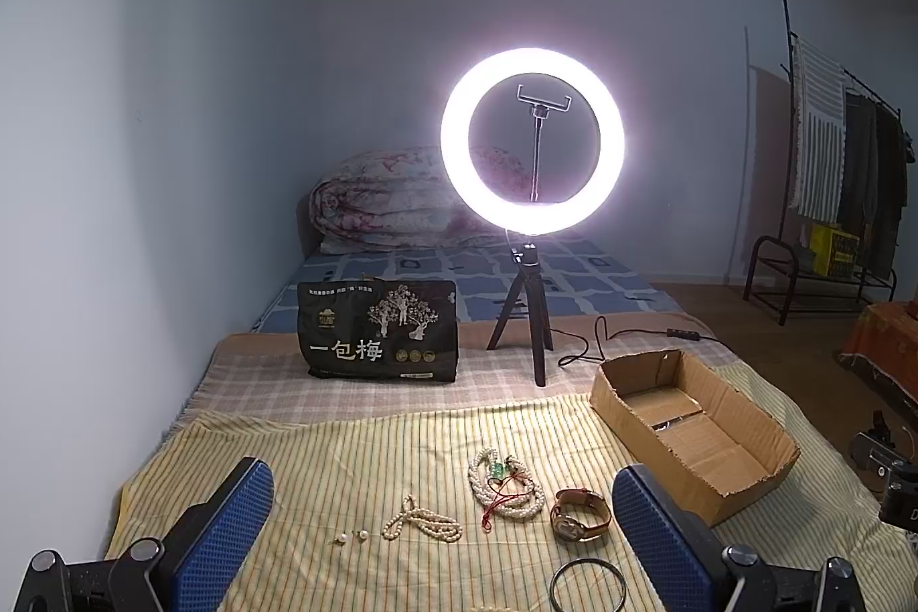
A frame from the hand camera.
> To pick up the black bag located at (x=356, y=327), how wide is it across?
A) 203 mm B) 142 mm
B)
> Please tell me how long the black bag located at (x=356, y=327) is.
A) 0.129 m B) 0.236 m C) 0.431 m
B)
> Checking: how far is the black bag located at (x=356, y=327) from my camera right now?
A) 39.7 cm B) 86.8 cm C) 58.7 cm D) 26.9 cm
C)
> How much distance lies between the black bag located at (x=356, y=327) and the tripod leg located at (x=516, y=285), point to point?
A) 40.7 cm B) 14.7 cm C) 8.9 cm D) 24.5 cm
D)
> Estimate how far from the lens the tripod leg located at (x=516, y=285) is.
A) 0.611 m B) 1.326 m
A)
